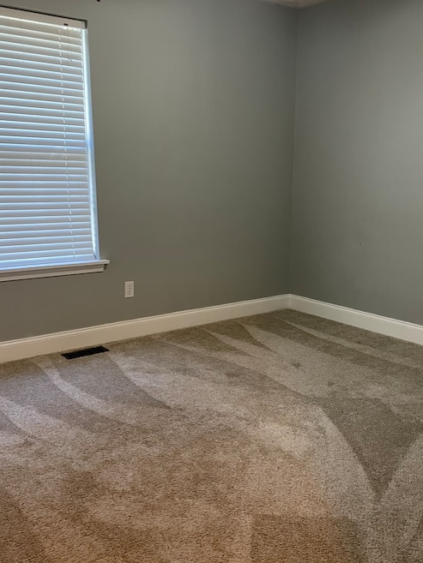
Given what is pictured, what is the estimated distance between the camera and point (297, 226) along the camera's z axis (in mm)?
4362

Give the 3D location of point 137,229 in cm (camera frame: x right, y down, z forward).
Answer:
(-54, -38, 355)

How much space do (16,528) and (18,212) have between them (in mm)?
2019

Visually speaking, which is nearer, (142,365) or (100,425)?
(100,425)

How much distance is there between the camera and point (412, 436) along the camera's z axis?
2.22 metres

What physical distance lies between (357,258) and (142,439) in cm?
242

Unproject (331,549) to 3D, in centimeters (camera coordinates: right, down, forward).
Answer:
(38, 85, 153)

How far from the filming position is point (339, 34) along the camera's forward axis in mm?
3781

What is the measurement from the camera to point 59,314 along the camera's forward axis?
333 cm

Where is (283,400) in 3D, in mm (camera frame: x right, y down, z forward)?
(385, 635, 2588)

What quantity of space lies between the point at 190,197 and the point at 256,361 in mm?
1395

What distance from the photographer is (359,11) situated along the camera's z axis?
360 centimetres

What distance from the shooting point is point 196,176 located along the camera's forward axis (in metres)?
3.77

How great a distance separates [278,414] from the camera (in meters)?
2.43

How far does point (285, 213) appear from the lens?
4356mm

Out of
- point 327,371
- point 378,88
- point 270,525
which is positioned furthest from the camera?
point 378,88

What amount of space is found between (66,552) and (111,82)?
2808 mm

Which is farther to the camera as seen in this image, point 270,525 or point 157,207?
point 157,207

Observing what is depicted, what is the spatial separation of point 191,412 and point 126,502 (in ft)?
2.37

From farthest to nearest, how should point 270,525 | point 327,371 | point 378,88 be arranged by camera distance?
point 378,88 → point 327,371 → point 270,525

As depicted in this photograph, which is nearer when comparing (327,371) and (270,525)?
(270,525)

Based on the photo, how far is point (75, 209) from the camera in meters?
3.33

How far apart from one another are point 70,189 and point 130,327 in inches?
42.4
